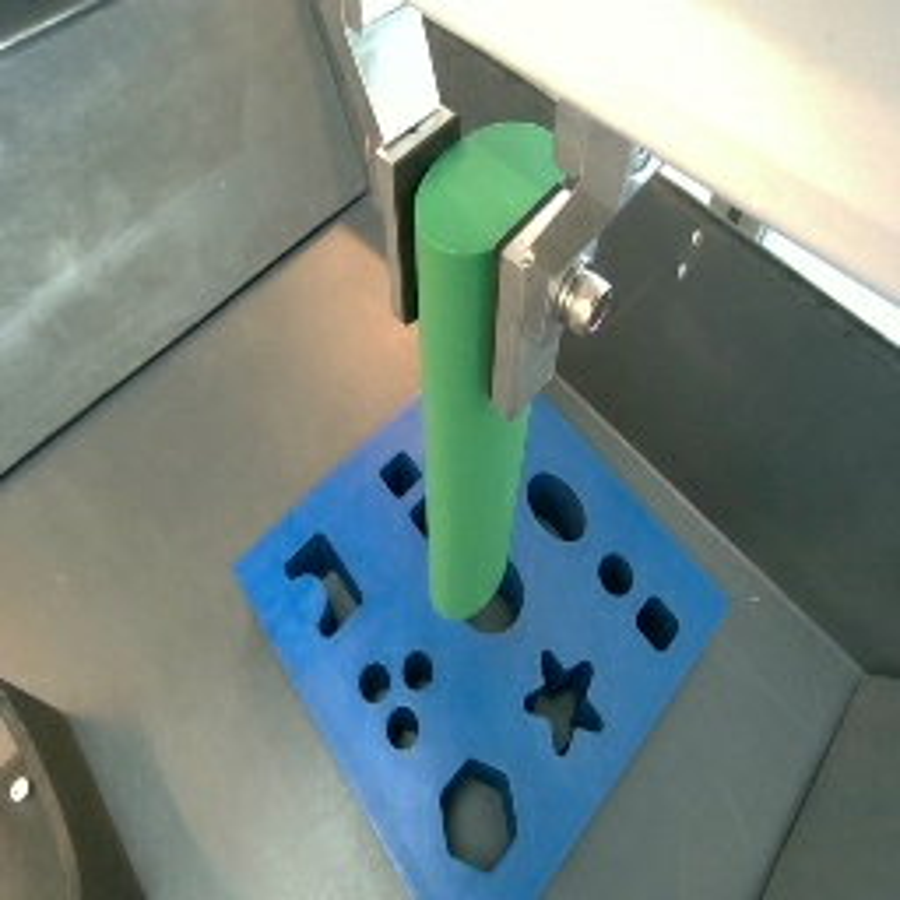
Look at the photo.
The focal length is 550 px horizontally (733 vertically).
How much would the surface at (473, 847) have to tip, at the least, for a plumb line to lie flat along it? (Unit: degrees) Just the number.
88
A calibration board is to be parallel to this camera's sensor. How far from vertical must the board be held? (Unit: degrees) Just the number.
58
